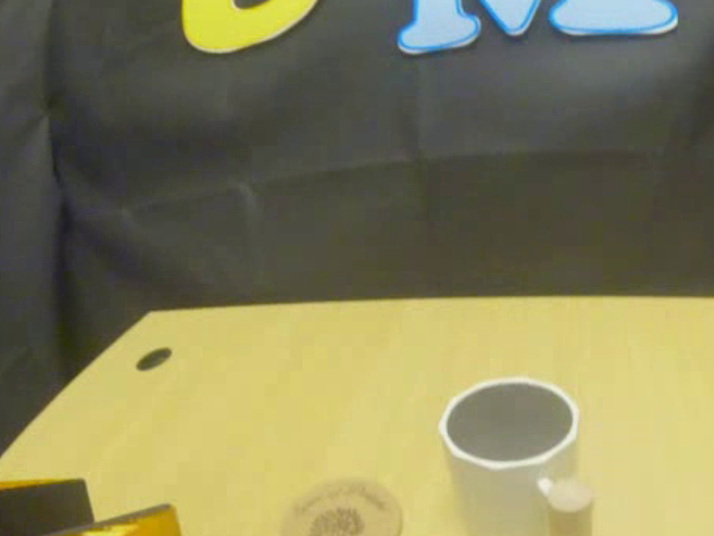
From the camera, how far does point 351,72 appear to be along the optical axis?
667mm

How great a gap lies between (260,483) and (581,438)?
0.277 meters

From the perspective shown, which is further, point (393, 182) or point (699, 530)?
point (393, 182)

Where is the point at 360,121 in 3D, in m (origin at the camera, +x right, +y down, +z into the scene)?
(-0.008, -0.232, 0.688)

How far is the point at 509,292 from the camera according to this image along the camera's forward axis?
27.34 inches

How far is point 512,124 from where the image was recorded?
61.1 centimetres

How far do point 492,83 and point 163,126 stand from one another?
53.4 centimetres

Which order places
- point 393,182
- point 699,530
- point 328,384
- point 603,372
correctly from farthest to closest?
1. point 393,182
2. point 328,384
3. point 603,372
4. point 699,530

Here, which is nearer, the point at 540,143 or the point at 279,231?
the point at 540,143

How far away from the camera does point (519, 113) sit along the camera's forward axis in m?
0.602

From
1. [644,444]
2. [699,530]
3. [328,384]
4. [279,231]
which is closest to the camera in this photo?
[699,530]

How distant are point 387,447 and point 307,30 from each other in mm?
633

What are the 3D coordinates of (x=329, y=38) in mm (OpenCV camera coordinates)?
(-68, -372, 661)

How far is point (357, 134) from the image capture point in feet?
2.284

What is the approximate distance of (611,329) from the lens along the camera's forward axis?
20.00 inches

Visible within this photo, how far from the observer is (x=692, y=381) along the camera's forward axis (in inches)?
15.03

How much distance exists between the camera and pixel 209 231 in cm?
83.9

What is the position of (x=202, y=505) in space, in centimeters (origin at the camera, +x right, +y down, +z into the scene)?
(-14.9, 21.3, 37.9)

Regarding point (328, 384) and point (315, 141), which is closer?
point (328, 384)

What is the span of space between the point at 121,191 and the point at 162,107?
0.638ft

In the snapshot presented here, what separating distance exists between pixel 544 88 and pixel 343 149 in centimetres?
28.5

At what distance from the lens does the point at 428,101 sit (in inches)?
25.40

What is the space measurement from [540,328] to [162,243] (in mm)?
681
